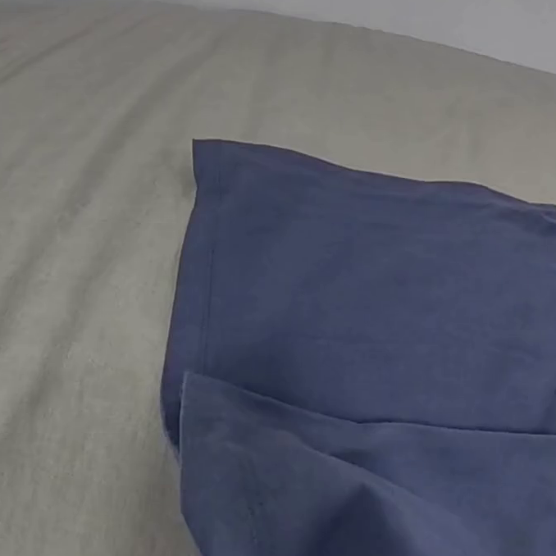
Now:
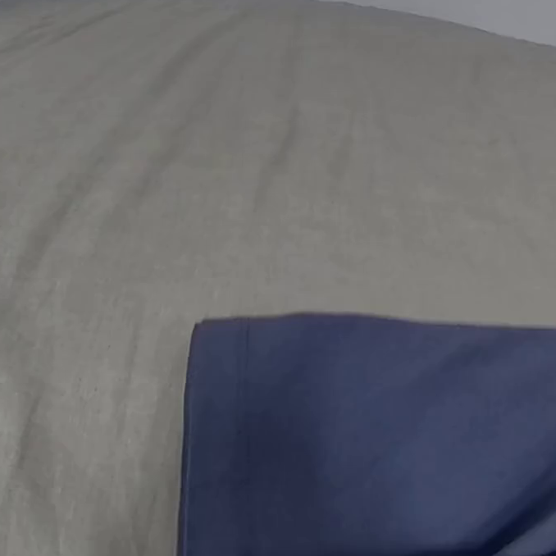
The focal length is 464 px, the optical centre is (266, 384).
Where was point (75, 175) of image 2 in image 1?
out of view
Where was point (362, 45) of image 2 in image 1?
[343, 96]
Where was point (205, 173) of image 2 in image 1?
[113, 365]
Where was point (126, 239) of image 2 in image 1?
[16, 486]
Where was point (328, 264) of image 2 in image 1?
hidden
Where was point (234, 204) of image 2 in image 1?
[143, 427]
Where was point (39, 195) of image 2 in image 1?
out of view
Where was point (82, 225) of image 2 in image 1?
out of view
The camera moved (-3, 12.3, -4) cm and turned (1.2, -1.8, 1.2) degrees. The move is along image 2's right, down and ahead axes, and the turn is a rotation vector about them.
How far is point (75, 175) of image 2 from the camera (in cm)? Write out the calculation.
In image 1: out of view, so can't triangulate
Depth by eye ≈ 25.2 cm
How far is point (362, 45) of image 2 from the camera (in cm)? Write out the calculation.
In image 1: (343, 96)
Lens distortion: too large to triangulate
Depth by eye ≈ 46.0 cm
